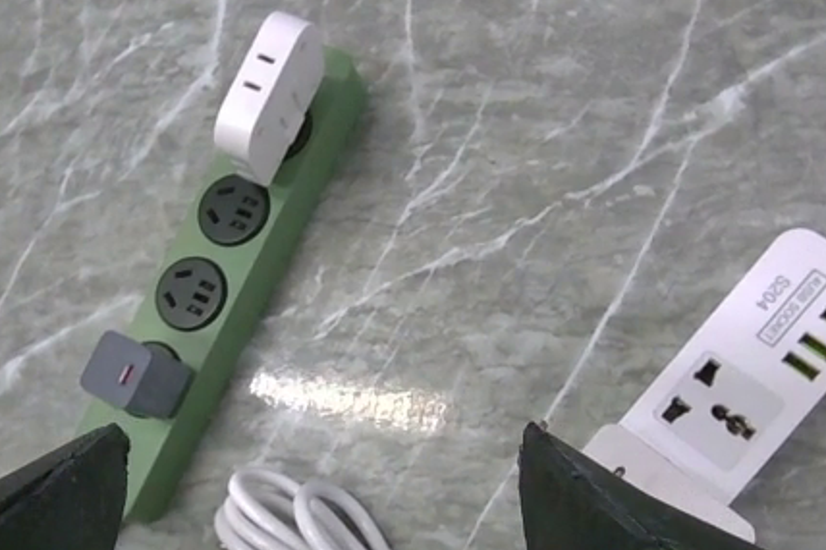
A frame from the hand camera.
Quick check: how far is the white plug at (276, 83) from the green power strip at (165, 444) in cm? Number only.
16.6
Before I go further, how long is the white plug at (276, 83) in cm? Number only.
6.5
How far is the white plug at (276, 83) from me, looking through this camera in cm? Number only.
30.6
